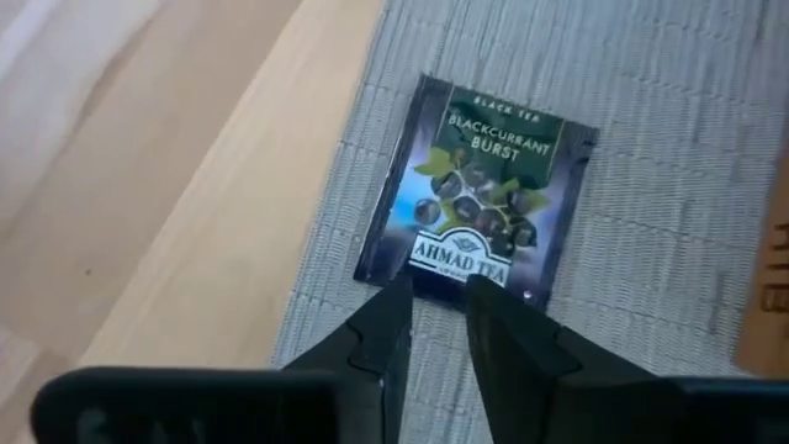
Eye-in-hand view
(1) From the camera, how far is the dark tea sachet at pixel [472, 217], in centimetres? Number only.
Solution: 15
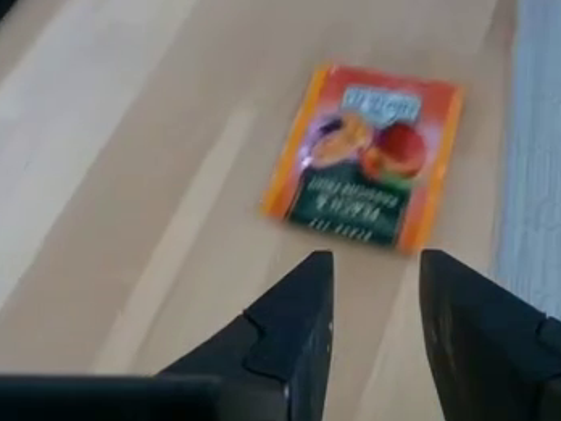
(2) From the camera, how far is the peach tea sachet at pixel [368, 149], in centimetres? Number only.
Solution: 21
